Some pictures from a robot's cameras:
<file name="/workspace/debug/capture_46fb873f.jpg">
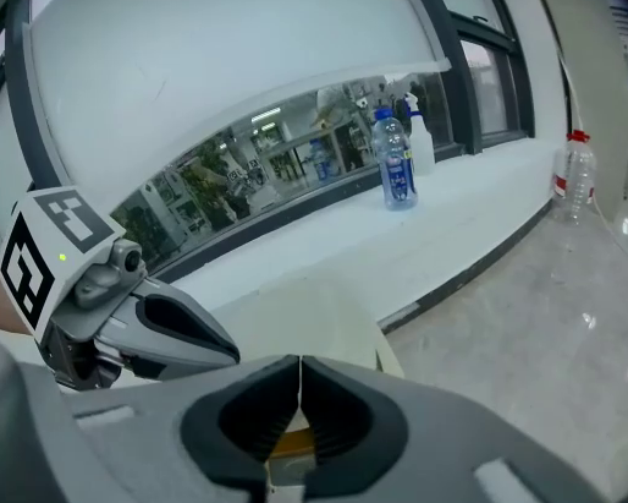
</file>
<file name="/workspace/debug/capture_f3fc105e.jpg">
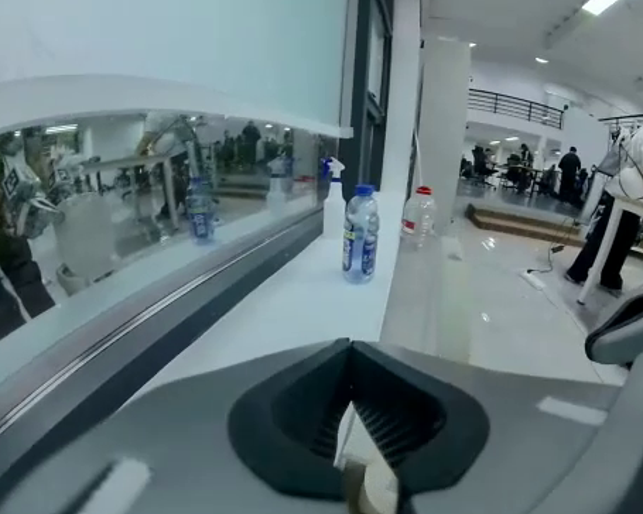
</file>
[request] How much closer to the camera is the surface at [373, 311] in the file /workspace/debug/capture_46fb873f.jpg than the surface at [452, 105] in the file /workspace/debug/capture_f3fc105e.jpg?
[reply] 841 mm
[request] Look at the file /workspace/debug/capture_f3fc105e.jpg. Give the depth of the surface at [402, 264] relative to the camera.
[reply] Approximately 1419 mm
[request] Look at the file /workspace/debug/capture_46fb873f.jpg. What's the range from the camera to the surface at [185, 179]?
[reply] Approximately 548 mm
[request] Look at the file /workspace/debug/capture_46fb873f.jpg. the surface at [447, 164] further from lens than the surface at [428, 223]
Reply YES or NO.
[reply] YES
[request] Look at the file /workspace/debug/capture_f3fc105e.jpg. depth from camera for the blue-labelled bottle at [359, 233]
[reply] Approximately 474 mm
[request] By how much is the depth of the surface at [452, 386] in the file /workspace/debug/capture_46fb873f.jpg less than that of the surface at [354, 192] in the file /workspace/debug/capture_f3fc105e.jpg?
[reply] 714 mm
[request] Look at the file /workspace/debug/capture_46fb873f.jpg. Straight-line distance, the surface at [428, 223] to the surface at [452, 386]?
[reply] Approximately 455 mm
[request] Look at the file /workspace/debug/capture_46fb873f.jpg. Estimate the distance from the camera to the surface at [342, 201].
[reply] Approximately 641 mm
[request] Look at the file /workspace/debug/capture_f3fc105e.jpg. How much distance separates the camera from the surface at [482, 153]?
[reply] Approximately 4473 mm
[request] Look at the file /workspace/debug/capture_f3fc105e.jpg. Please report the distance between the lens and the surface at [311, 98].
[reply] Approximately 667 mm
